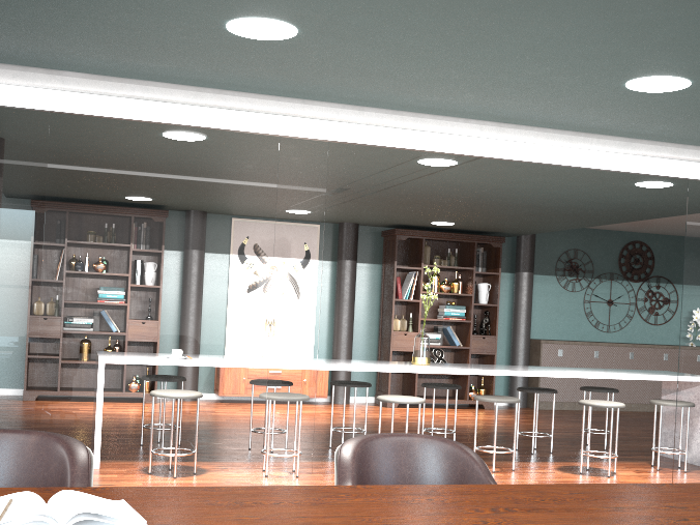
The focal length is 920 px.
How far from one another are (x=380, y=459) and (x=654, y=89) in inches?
83.2

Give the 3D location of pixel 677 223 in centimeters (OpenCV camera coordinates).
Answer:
(368, -44, 1037)

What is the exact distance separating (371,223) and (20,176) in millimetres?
6443

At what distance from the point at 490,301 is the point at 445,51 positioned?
7553mm

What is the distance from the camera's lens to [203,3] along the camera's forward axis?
2968 millimetres

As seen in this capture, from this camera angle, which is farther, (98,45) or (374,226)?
(374,226)

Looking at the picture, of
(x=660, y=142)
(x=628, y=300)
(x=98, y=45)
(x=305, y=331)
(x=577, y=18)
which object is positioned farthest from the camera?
(x=628, y=300)

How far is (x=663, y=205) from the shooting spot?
739 centimetres

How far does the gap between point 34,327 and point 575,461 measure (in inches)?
176

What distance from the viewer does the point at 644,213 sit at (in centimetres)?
801

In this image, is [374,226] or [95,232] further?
[374,226]

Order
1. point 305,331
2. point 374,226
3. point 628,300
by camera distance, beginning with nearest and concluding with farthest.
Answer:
point 305,331 < point 374,226 < point 628,300

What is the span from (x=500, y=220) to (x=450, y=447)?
22.8 ft

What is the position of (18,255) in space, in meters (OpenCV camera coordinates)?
(-1.44, -0.03, 3.99)

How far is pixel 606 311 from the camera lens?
11.5 metres

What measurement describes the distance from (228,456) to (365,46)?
6.52ft

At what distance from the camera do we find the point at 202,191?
4.23 metres

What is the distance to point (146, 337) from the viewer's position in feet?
13.6

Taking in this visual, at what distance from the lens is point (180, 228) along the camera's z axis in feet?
13.8

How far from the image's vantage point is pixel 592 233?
11.5 metres

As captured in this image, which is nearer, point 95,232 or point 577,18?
point 577,18

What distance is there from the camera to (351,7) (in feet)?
9.63

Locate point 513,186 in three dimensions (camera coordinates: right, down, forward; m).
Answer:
(1.19, -0.55, 6.77)
